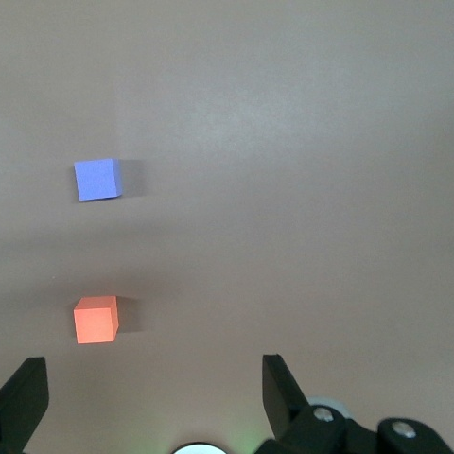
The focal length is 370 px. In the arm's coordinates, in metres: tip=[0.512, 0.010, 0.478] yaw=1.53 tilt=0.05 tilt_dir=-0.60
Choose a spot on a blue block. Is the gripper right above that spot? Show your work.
Blue block: pixel (97, 177)
Going straight down, the gripper lands at: (176, 220)
Offset right in the picture ~ -0.121 m
Offset up in the picture ~ 0.076 m
Picture right, in the arm's axes = (cos(yaw), sin(yaw)) = (cos(1.53), sin(1.53)) = (0.041, 0.999)
Picture up, in the arm's axes = (-sin(yaw), cos(yaw)) = (-0.999, 0.041)
Move = offset right * picture right + offset up * picture up = -0.121 * (0.041, 0.999) + 0.076 * (-0.999, 0.041) = (-0.081, -0.118) m
Goal = tip + move = (0.512, 0.010) + (-0.081, -0.118) = (0.431, -0.108) m
Length of the move = sqrt((-0.081)**2 + (-0.118)**2) = 0.143 m
Lined up (within 0.02 m)? 0.143 >= 0.02, so no
